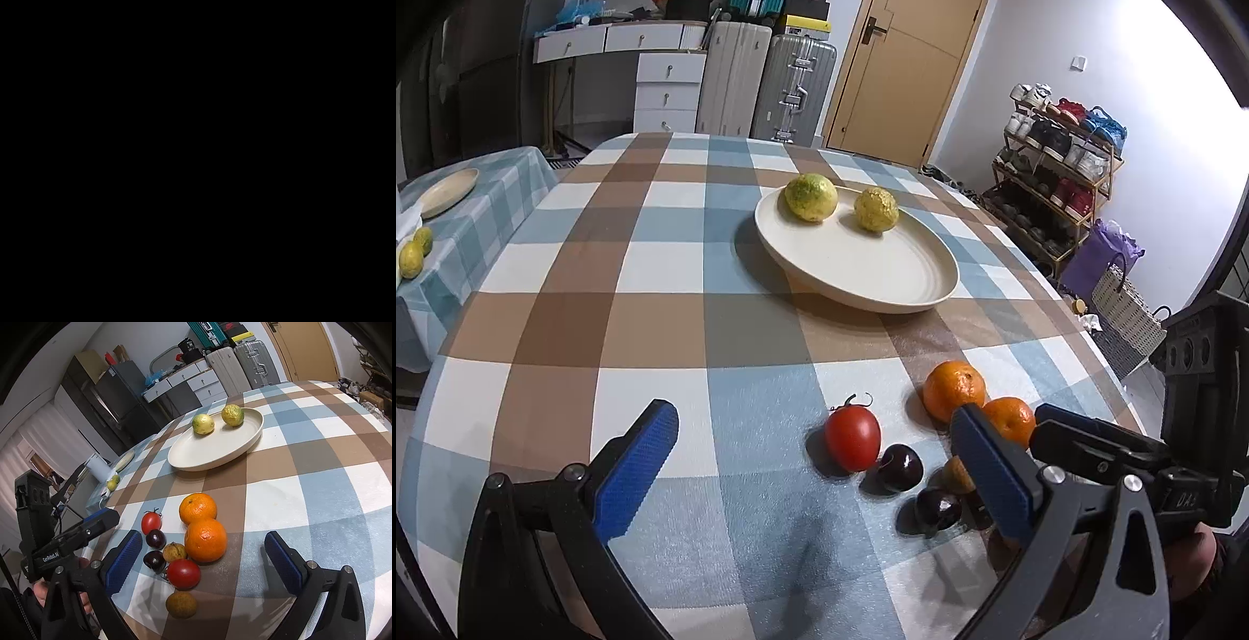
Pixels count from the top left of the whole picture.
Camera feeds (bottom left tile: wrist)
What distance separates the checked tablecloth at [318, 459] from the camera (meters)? 0.147
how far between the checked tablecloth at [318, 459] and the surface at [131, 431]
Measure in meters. 2.536
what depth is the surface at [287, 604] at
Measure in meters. 0.079
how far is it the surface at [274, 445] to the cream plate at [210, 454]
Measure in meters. 0.112
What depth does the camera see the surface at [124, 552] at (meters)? 0.082
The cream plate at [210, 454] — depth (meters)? 0.264
